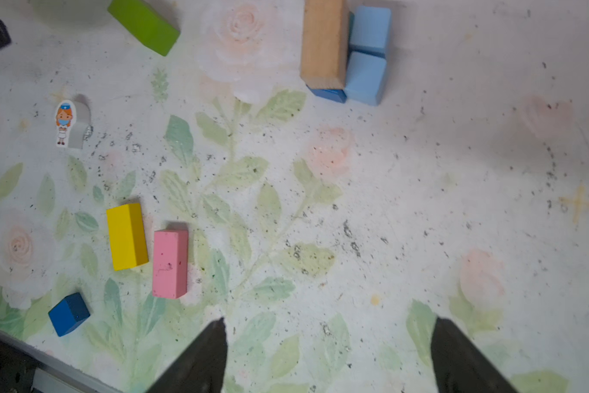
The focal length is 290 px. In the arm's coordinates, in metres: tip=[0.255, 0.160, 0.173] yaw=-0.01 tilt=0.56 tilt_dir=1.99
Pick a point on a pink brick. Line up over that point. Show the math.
Pink brick: pixel (169, 240)
Spot straight below the gripper: (374, 238)
Error right in the picture ~ -0.198 m
Error up in the picture ~ -0.006 m
Picture right, in the arm's axes = (cos(yaw), sin(yaw)) = (cos(-0.01), sin(-0.01)) = (1.000, -0.010)
Picture up, in the arm's axes = (-sin(yaw), cos(yaw)) = (0.010, 1.000)
Move = error right * picture right + error up * picture up = -0.198 * (1.000, -0.010) + (-0.006) * (0.010, 1.000) = (-0.198, -0.004) m
New position = tip + move = (0.255, 0.160) + (-0.198, -0.004) = (0.057, 0.156) m
Length of the move = sqrt((-0.198)**2 + (-0.004)**2) = 0.198 m
Lined up before moving (within 0.02 m)? 0.198 >= 0.02, so no
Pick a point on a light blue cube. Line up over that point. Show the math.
Light blue cube: pixel (373, 19)
Spot straight below the gripper: (374, 238)
Error right in the picture ~ 0.003 m
Error up in the picture ~ 0.168 m
Picture right, in the arm's axes = (cos(yaw), sin(yaw)) = (cos(-0.01), sin(-0.01)) = (1.000, -0.010)
Picture up, in the arm's axes = (-sin(yaw), cos(yaw)) = (0.010, 1.000)
Move = error right * picture right + error up * picture up = 0.003 * (1.000, -0.010) + 0.168 * (0.010, 1.000) = (0.005, 0.168) m
New position = tip + move = (0.255, 0.160) + (0.005, 0.168) = (0.260, 0.328) m
Length of the move = sqrt(0.005**2 + 0.168**2) = 0.168 m
Lined up before moving (within 0.02 m)? 0.168 >= 0.02, so no
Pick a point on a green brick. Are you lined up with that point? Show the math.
Green brick: pixel (145, 24)
Spot straight below the gripper: (374, 238)
Error right in the picture ~ -0.217 m
Error up in the picture ~ 0.191 m
Picture right, in the arm's axes = (cos(yaw), sin(yaw)) = (cos(-0.01), sin(-0.01)) = (1.000, -0.010)
Picture up, in the arm's axes = (-sin(yaw), cos(yaw)) = (0.010, 1.000)
Move = error right * picture right + error up * picture up = -0.217 * (1.000, -0.010) + 0.191 * (0.010, 1.000) = (-0.215, 0.193) m
New position = tip + move = (0.255, 0.160) + (-0.215, 0.193) = (0.040, 0.353) m
Length of the move = sqrt((-0.215)**2 + 0.193**2) = 0.289 m
Lined up (within 0.02 m)? 0.289 >= 0.02, so no
